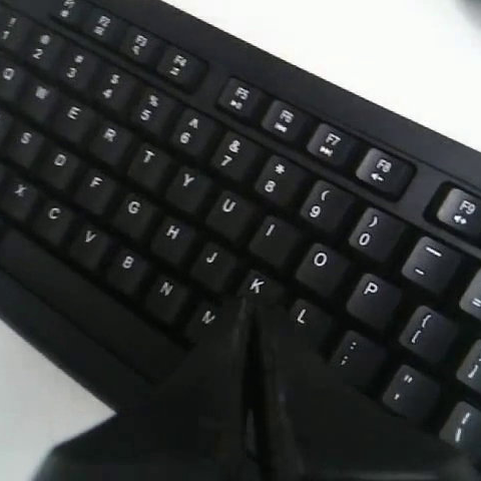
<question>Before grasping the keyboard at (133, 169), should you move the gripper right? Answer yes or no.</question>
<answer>No.</answer>
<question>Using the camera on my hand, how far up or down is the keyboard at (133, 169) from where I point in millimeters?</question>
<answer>25 millimeters up.</answer>
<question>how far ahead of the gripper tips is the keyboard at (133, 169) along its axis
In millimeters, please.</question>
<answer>Roughly 85 millimeters.</answer>
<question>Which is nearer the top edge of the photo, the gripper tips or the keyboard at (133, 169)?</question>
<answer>The keyboard at (133, 169).</answer>
